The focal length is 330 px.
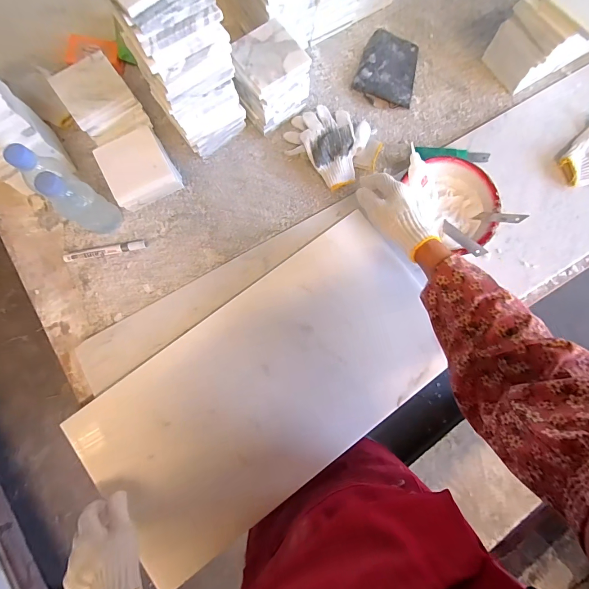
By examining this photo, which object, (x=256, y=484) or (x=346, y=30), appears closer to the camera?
(x=256, y=484)

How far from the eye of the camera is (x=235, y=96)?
0.503m

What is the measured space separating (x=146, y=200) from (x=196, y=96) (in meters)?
0.194

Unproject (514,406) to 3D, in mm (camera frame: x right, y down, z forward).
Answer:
(213, 108, 318)

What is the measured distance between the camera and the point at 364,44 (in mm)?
671

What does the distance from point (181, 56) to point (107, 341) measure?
1.452 feet

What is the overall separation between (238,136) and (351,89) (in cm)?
24.7

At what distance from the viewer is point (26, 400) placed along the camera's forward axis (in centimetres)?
142.3

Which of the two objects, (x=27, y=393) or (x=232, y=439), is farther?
(x=27, y=393)

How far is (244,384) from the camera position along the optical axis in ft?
1.788

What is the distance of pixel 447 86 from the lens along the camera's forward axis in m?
0.653

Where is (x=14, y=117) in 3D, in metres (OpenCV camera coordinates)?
(-0.411, -0.260, 0.487)

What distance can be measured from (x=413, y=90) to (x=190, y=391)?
71.3cm

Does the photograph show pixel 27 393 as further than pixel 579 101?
Yes

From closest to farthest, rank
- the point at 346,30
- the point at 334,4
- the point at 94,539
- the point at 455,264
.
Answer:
the point at 455,264 < the point at 94,539 < the point at 334,4 < the point at 346,30

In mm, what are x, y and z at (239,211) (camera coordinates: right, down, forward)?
(-102, -155, 613)

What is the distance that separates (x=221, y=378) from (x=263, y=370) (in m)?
0.072

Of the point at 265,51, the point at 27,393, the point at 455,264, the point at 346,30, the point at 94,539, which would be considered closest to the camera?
the point at 455,264

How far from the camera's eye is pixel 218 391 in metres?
0.551

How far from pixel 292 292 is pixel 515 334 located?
1.033ft

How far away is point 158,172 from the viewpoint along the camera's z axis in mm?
539

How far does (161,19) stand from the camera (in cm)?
35.8

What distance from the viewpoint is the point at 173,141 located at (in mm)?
639
